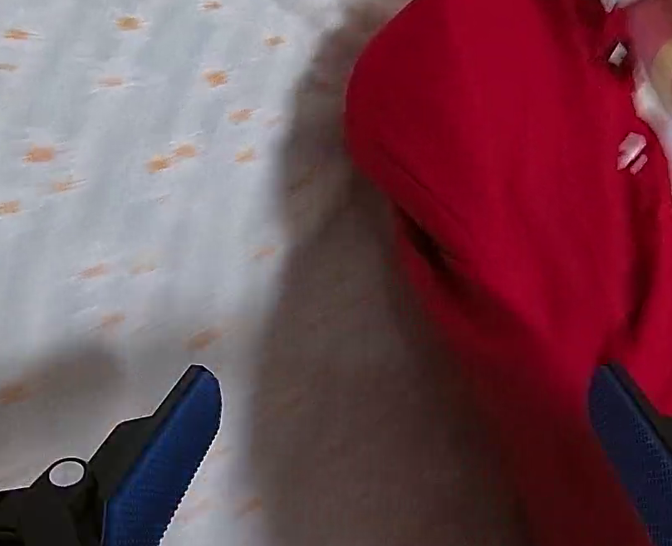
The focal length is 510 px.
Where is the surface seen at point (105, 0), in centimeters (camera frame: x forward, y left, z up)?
(11.0, 6.3, 6.9)

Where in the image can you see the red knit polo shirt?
(519,202)

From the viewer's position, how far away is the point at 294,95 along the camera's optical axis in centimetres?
15.6

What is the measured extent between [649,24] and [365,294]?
923 mm

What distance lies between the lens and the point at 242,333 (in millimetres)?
135

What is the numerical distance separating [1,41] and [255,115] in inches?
3.04

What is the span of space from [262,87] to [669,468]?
0.143 m

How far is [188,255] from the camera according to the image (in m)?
0.126

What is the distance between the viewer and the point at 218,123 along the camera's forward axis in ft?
0.443

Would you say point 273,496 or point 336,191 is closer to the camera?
point 273,496

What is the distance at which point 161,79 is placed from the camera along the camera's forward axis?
12.2 cm

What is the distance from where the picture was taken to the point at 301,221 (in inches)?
6.05

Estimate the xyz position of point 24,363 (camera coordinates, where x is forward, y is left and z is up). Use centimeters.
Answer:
(9.3, 6.7, -2.0)

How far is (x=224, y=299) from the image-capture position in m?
0.132

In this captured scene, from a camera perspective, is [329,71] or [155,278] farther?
[329,71]

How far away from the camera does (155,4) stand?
12.1 centimetres

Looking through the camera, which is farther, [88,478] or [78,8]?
[78,8]

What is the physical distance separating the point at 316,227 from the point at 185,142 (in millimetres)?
50
